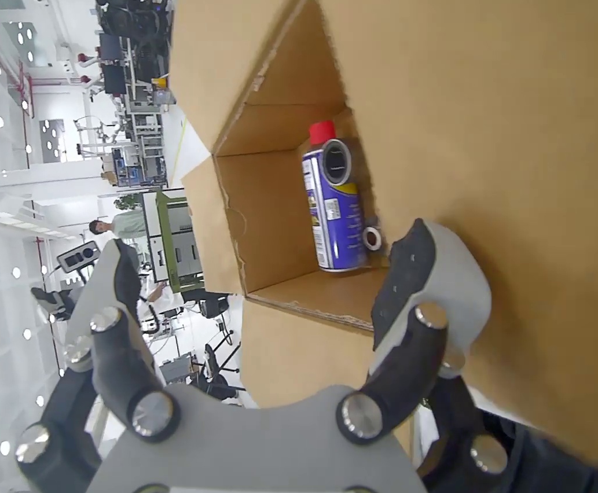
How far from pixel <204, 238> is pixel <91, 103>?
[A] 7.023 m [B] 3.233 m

[A] 7.023 m

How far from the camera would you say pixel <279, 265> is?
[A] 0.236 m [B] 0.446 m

[B] 0.446 m

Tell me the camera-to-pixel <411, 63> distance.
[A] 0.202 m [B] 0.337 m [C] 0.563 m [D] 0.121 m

[D] 0.121 m

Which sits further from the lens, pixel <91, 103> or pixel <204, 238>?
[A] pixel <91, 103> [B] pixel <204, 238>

[A] pixel <91, 103>

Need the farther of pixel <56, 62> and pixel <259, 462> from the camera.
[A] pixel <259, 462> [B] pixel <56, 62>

[B] pixel <56, 62>

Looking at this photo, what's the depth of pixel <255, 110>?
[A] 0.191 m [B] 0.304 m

[B] 0.304 m

